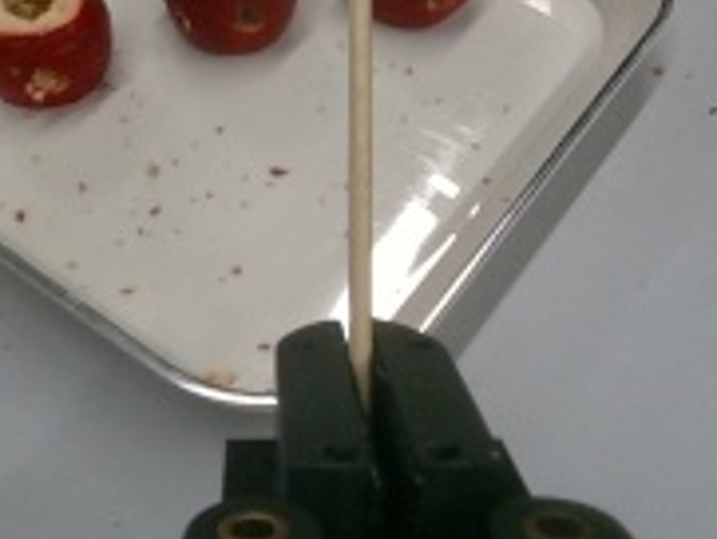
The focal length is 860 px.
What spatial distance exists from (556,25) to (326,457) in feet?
0.522

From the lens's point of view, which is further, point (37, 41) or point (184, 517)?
point (37, 41)

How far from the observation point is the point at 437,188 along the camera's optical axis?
7.04 inches

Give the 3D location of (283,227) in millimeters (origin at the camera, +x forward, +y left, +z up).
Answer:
(169, 15, 8)

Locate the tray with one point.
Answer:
(588,105)

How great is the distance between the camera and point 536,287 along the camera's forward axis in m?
0.172

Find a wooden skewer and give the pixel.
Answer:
(358, 105)

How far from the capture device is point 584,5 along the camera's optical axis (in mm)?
212

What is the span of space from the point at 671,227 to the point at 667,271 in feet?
0.036

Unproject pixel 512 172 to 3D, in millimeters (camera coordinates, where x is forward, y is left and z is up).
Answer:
(183, -31, 19)

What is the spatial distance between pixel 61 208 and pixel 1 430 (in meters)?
0.046

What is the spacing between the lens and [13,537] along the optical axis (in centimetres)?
13.3

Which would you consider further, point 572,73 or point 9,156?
point 572,73

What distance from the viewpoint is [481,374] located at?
0.525 feet

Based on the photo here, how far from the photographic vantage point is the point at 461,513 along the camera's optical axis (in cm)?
7.1

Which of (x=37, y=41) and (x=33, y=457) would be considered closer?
(x=33, y=457)

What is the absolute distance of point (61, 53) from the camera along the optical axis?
0.550ft

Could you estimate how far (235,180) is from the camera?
0.570 ft

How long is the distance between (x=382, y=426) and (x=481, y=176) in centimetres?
10.6
